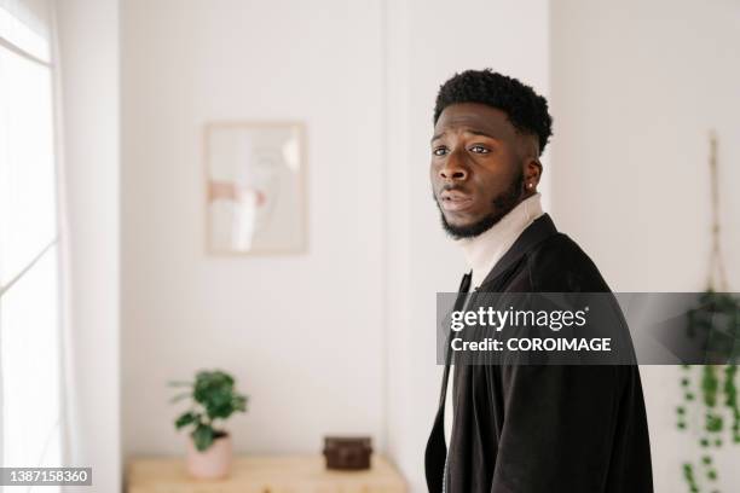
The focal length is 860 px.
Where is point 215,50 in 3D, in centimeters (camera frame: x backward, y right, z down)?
(-323, -58, -74)

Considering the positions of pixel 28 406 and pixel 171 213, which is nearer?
pixel 28 406

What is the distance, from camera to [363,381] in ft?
10.8

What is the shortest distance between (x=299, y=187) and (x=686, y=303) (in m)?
1.49

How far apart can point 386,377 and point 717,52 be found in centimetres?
173

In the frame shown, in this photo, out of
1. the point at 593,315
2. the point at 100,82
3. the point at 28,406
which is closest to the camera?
the point at 593,315

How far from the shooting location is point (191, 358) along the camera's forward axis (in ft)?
10.6

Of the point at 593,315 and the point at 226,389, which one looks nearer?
the point at 593,315

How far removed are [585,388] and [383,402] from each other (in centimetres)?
204

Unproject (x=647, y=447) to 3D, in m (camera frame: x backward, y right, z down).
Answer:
(-1.43, 0.46, 0.34)

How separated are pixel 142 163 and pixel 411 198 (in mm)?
1056

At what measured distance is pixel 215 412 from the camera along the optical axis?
9.60 ft

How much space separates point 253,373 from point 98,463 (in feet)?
2.19

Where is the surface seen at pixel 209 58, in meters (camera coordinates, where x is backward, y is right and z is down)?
(-3.22, -0.60, -0.71)

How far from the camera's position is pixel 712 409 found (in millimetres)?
3133

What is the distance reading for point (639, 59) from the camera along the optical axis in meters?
3.13

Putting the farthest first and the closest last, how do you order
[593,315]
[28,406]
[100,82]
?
[100,82] > [28,406] > [593,315]

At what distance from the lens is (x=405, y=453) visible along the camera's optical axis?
2924 millimetres

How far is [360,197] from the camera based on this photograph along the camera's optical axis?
329cm

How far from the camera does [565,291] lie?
138 cm

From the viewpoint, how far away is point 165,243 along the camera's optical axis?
127 inches

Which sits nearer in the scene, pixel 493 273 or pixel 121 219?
pixel 493 273

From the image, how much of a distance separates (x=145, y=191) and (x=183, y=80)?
44 centimetres
